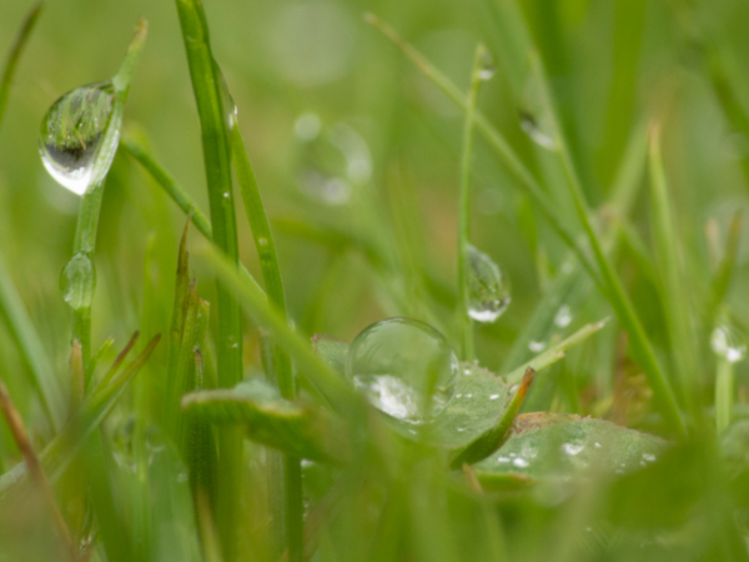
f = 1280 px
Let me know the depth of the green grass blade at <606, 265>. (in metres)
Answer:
Close to 0.050 m.
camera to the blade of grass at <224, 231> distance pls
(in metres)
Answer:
That's 0.046 m.
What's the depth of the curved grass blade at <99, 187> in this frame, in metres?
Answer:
0.046 m, roughly.
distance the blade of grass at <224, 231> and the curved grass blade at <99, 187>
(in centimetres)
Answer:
Close to 0.5 cm.
